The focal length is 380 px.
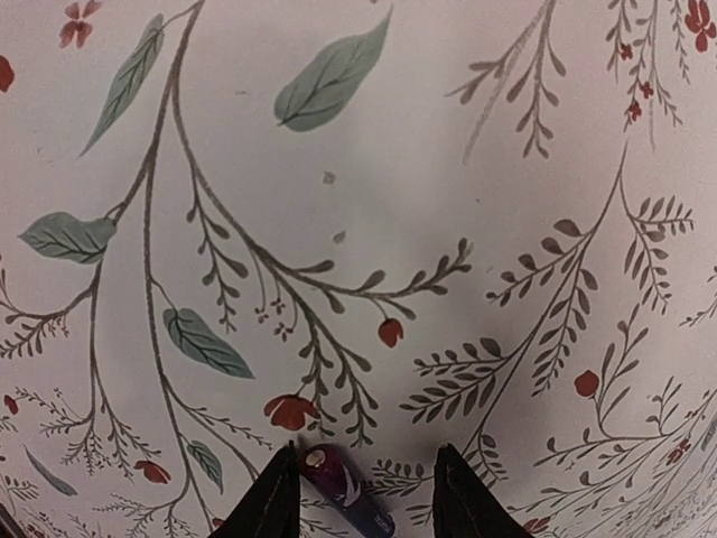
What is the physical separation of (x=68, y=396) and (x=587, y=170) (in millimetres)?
144

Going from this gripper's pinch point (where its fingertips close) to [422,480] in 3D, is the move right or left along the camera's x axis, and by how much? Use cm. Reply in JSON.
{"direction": "right", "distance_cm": 1.7}

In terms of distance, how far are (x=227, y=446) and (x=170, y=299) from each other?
0.04 metres

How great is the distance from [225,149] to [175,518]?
12.6cm

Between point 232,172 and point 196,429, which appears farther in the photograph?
point 196,429

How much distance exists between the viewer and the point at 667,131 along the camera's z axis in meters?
0.07

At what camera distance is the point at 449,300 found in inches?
3.05

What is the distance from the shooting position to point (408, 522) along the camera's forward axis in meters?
0.11

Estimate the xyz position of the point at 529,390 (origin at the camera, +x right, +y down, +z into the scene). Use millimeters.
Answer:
(44, 32, 89)

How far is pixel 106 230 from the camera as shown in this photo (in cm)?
6.8

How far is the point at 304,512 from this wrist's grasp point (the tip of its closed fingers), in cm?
3.4

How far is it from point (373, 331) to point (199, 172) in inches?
1.85

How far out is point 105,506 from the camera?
0.10m

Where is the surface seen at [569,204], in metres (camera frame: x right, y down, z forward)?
(0.044, -0.013, 0.071)

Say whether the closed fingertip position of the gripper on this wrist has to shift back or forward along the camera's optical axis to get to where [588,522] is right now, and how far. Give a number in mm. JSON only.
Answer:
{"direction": "forward", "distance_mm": 32}

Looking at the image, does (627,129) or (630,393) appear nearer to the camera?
(627,129)

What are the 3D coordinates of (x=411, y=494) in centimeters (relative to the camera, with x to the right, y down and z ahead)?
(1.6, 7.0, 10.2)

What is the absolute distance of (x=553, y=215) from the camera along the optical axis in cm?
7.2

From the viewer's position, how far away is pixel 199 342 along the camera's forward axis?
78 millimetres

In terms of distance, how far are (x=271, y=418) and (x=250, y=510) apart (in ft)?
0.09

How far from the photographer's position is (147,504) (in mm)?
102

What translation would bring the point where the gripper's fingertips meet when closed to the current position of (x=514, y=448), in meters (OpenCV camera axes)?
(0.044, 0.001, 0.004)

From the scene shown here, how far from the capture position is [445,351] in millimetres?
82

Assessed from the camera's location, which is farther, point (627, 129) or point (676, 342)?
point (676, 342)

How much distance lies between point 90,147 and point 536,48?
0.294ft
